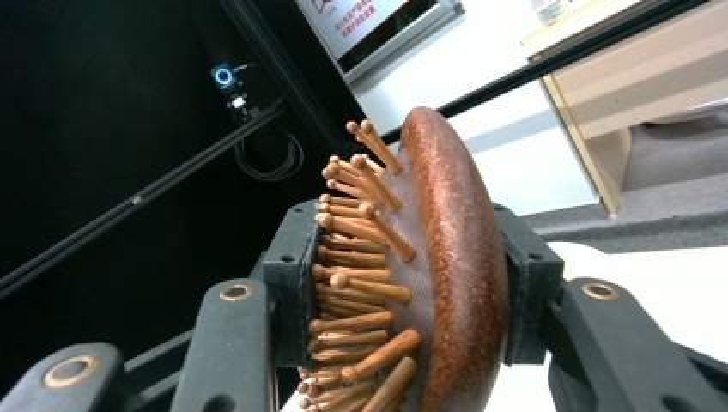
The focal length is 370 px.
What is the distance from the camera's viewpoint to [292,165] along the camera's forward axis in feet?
4.998

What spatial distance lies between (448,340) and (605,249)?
144.9cm

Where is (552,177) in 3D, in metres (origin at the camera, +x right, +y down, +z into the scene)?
(0.712, -0.105, 1.401)

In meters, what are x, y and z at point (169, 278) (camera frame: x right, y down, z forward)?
(-0.627, 0.238, 1.203)

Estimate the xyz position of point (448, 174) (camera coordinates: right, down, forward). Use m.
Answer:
(0.018, -0.007, 0.079)

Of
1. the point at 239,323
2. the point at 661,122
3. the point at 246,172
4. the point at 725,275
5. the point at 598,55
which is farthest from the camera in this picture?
the point at 661,122

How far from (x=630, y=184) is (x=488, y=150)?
0.570 m

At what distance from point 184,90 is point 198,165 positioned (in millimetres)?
290

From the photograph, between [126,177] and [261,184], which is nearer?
[126,177]

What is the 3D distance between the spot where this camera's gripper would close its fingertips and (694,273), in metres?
0.398

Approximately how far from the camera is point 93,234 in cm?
104.4

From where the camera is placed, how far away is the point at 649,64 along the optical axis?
1067 mm

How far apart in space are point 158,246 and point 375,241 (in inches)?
50.56

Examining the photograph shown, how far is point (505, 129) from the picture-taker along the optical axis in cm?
138.9

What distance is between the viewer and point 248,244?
139.5 centimetres

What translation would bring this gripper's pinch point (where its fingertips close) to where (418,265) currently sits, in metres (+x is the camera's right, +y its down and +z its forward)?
(0.004, 0.007, -0.027)

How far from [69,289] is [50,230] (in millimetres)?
170

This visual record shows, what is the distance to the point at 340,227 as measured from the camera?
0.331 feet

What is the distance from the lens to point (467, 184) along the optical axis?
0.077 metres

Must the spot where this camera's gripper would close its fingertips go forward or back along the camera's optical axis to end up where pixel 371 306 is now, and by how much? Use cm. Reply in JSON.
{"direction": "back", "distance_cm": 2.4}

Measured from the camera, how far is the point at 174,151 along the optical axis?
4.133ft

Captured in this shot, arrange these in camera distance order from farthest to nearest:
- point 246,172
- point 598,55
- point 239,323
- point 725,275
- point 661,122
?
point 661,122
point 246,172
point 598,55
point 725,275
point 239,323

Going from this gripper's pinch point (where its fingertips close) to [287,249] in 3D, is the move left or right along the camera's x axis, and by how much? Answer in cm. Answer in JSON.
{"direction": "left", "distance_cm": 2.6}

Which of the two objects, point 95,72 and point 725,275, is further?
point 95,72

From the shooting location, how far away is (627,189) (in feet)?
4.706

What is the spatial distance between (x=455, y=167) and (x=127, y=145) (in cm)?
134.5

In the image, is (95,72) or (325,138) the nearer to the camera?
(95,72)
